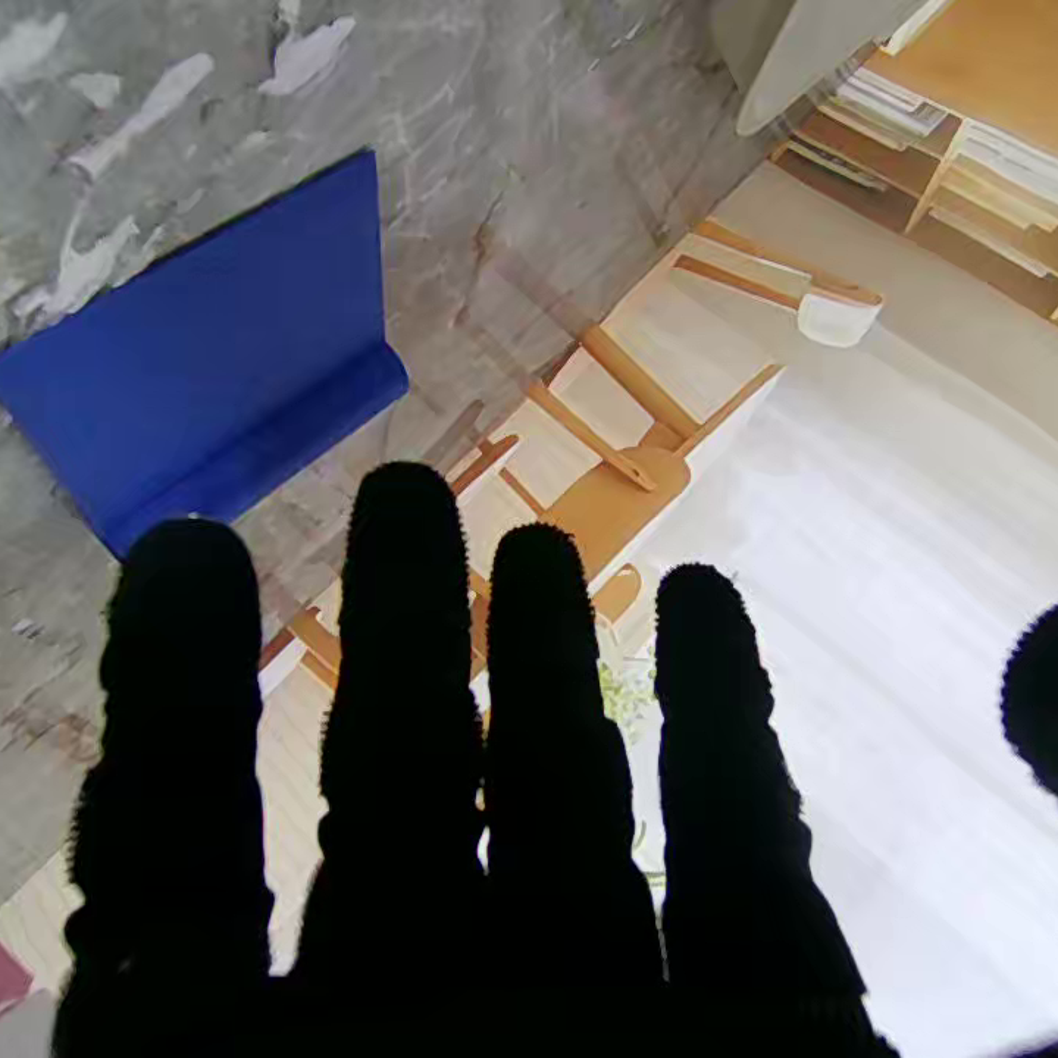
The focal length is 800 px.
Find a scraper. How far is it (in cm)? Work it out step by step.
Location: (216, 351)
Edge pixels: (51, 470), (382, 286)
Apparent span = sqrt((382 - 51)**2 + (470 - 286)**2) = 379 px
Real span ~ 11.1 cm
Depth = focal length * real span / apparent span = 800 * 11.1 / 379 = 23.4 cm
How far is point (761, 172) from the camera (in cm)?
59.0
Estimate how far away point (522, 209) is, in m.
0.326
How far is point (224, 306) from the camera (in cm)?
21.4
